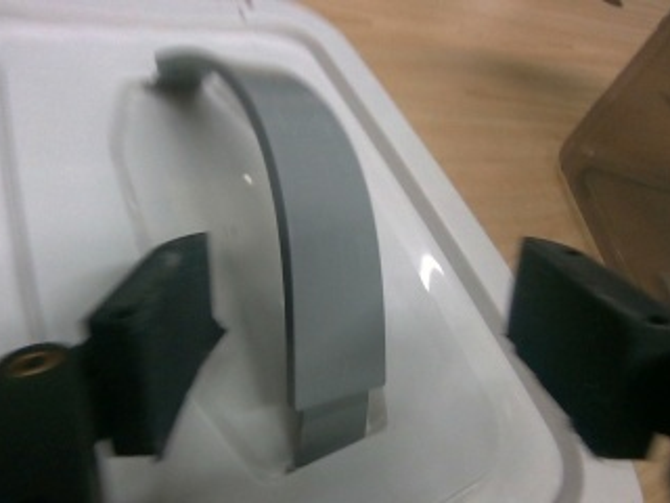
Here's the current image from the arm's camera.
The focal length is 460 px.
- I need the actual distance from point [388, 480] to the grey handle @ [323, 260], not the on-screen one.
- 2.5 inches.
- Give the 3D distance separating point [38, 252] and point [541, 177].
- 8.1 inches.
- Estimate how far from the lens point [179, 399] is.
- 3.0 inches.
